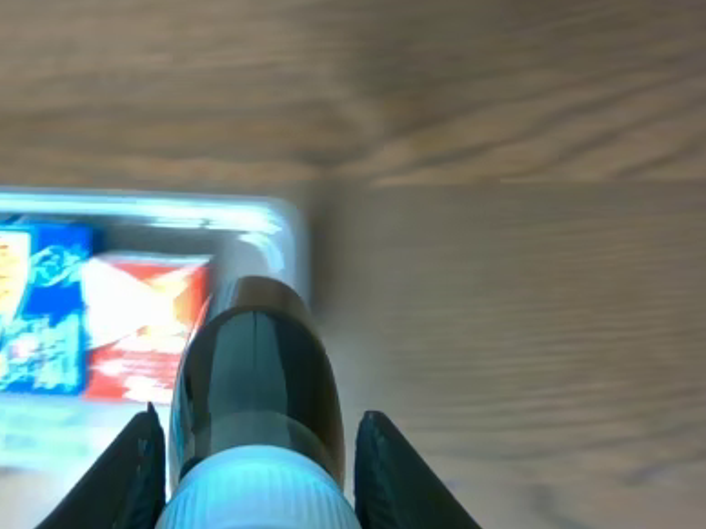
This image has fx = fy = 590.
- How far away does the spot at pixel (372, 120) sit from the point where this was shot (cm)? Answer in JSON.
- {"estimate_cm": 36.2}
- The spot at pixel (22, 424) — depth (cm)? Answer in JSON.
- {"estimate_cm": 36.7}
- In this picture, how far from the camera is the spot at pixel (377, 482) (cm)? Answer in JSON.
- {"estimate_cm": 8.3}
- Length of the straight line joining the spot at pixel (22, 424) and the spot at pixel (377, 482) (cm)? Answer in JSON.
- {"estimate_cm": 36.8}
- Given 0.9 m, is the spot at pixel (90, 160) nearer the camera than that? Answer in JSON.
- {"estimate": true}
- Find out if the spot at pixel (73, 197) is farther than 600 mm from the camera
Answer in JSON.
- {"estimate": false}
